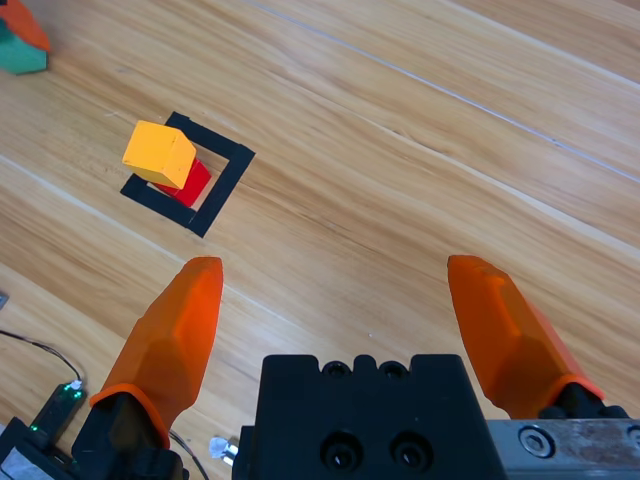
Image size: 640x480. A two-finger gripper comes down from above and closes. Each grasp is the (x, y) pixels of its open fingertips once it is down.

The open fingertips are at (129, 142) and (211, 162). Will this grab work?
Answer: Yes

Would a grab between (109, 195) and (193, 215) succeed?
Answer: No

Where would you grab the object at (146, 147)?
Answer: [[142, 188], [190, 134]]

